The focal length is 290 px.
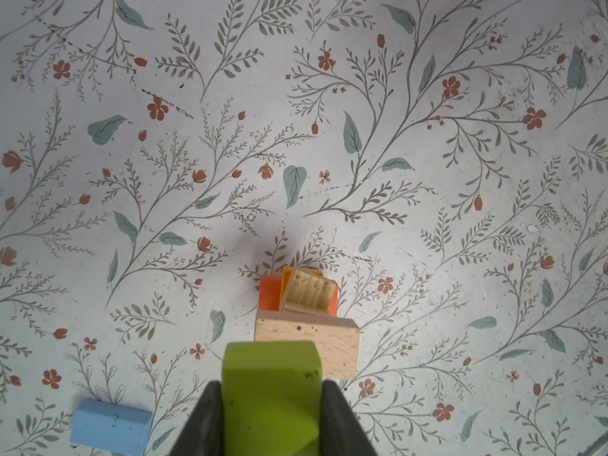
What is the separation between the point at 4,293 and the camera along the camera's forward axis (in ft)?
0.719

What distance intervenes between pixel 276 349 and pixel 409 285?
199 mm

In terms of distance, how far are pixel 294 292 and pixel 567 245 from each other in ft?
0.830

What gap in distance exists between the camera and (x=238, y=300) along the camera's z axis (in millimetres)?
244

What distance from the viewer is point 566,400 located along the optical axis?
0.284 metres

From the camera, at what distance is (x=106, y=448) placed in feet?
0.730

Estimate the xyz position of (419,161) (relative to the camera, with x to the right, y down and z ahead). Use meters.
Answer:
(0.096, -0.053, 0.256)

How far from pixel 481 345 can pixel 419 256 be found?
9.6cm

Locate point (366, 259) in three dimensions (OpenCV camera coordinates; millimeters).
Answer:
(52, 26, 255)

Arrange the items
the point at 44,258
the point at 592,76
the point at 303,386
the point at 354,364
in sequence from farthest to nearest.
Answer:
1. the point at 592,76
2. the point at 44,258
3. the point at 354,364
4. the point at 303,386

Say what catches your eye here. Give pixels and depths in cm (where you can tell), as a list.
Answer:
- wood block tower [306,335]
- loose blue block [111,428]: 22.2 cm
- green block [271,428]: 8.4 cm

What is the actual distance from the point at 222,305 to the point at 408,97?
0.228 meters

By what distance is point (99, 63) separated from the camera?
0.721 feet

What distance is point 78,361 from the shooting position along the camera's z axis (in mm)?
230

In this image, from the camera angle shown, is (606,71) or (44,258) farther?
(606,71)

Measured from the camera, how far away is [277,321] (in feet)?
0.521

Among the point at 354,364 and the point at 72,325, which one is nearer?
the point at 354,364

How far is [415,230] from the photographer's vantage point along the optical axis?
0.258 meters
